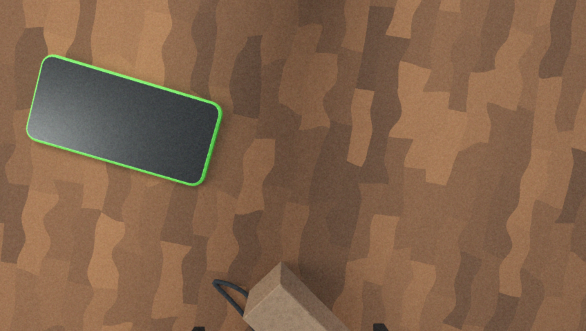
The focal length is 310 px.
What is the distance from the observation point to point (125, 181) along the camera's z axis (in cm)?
26.2

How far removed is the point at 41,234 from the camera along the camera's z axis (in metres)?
0.26

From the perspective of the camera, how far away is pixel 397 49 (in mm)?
259

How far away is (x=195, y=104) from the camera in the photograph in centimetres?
25.1

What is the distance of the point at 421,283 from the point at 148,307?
23.9cm

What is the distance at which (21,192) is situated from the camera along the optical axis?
261 mm

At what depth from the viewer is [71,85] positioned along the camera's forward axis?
0.813 feet

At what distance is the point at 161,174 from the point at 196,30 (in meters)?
0.12

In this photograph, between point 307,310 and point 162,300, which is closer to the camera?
point 307,310

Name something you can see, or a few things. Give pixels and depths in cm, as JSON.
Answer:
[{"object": "box", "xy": [287, 305], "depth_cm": 22.7}, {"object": "phone", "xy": [124, 121], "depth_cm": 25.1}]

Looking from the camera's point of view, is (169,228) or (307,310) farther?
(169,228)

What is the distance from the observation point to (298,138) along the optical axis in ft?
0.86

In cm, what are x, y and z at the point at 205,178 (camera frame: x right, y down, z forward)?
(-7.4, 1.1, 26.3)

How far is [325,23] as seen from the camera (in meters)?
0.26

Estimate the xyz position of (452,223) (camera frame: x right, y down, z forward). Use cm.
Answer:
(13.8, 5.0, 27.0)

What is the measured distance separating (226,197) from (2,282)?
0.20 meters

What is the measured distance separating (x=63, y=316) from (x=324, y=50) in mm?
317
